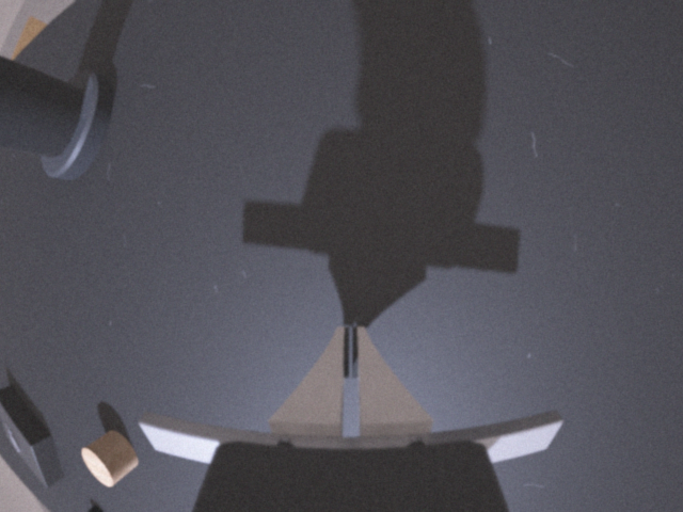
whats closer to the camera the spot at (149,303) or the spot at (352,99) The spot at (352,99).
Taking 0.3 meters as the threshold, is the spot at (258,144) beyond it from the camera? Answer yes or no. No.
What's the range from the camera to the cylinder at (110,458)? 0.152 meters.
